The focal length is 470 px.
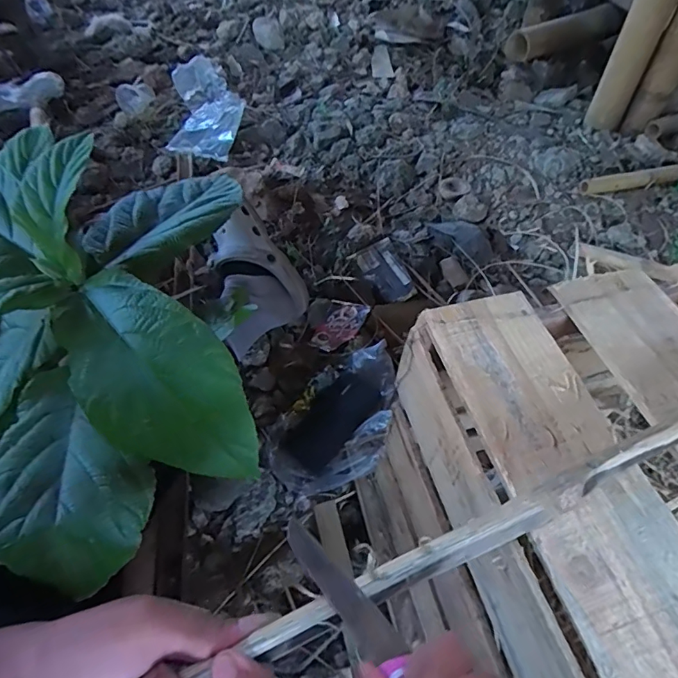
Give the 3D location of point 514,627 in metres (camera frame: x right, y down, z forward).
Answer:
(0.119, 0.195, 0.326)

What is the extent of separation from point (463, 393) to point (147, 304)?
0.266 m

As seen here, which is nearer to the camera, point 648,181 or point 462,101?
point 648,181

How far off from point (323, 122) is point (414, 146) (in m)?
0.229

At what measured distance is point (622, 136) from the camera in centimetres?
112.9

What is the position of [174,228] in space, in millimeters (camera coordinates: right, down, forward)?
(-170, -115, 488)

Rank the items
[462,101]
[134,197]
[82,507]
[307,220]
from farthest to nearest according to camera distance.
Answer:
[462,101] > [307,220] > [134,197] > [82,507]

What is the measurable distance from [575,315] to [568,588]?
8.39 inches

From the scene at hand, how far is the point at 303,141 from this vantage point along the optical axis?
1099mm

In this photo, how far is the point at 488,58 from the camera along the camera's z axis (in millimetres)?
1236

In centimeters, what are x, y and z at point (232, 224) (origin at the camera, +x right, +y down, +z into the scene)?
(-18.1, -19.5, 80.1)

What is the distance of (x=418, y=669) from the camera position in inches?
8.19

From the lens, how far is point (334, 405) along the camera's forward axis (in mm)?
757

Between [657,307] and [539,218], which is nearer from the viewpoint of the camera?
[657,307]

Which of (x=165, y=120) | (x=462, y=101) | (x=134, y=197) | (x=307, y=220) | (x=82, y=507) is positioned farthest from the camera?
(x=462, y=101)

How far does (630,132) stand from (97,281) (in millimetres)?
1248

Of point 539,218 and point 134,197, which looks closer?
point 134,197

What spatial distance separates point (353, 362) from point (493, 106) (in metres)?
0.854

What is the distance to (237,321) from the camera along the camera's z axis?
682 mm

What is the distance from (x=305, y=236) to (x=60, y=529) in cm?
71.4

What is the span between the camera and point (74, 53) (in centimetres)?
132.3

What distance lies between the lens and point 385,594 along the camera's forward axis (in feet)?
0.855

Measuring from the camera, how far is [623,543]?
0.292m
